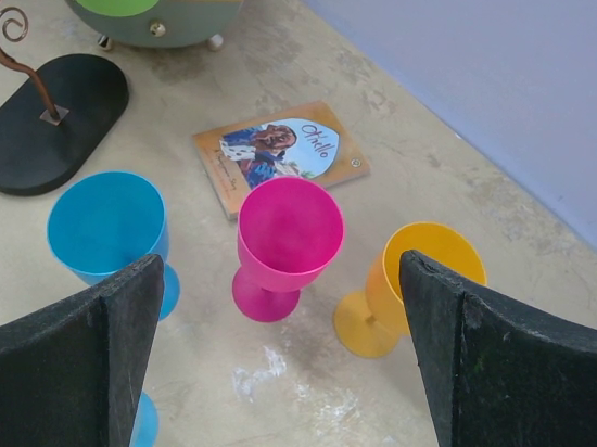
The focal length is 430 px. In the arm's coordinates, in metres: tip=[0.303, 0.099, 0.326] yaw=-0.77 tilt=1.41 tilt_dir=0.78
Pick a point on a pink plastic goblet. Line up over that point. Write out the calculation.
Pink plastic goblet: at (291, 219)
Going straight down, the gripper lands at: (233, 384)
Offset right in the image ≈ 0.039 m
Offset up in the image ≈ 0.124 m
Image right, in the arm's axes = (cos(yaw), sin(yaw)) = (cos(-0.77), sin(-0.77)) = (0.718, -0.696)
Image up, in the arm's axes = (-sin(yaw), cos(yaw)) = (0.696, 0.718)
Move = offset right · image right + offset up · image up = 0.039 · (0.718, -0.696) + 0.124 · (0.696, 0.718) = (0.114, 0.062) m
Target = tip + move = (0.303, 0.099) + (0.114, 0.062) = (0.417, 0.161) m
Distance to move = √(0.114² + 0.062²) = 0.130 m
Lined up before the move (within 0.02 m)? 0.130 ≥ 0.02, so no
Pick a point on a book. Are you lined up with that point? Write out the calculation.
Book: at (303, 142)
Going straight down, the gripper lands at: (233, 384)
Offset right in the image ≈ 0.075 m
Offset up in the image ≈ 0.299 m
Image right, in the arm's axes = (cos(yaw), sin(yaw)) = (cos(-0.77), sin(-0.77)) = (0.718, -0.696)
Image up, in the arm's axes = (-sin(yaw), cos(yaw)) = (0.696, 0.718)
Move = offset right · image right + offset up · image up = 0.075 · (0.718, -0.696) + 0.299 · (0.696, 0.718) = (0.262, 0.162) m
Target = tip + move = (0.303, 0.099) + (0.262, 0.162) = (0.565, 0.261) m
Distance to move = √(0.262² + 0.162²) = 0.308 m
Lined up (within 0.02 m)? 0.308 ≥ 0.02, so no
